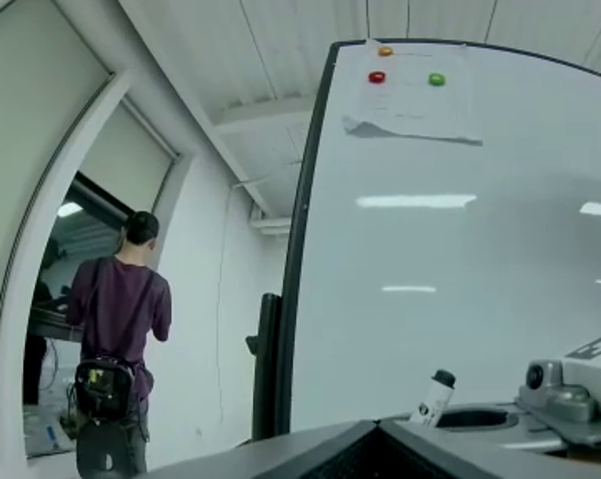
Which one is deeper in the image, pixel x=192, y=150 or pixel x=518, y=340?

I think pixel x=192, y=150.

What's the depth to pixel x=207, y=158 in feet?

About 7.5ft from the camera.

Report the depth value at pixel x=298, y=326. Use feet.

It's about 0.8ft away.

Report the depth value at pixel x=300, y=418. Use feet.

Roughly 0.7ft from the viewpoint.

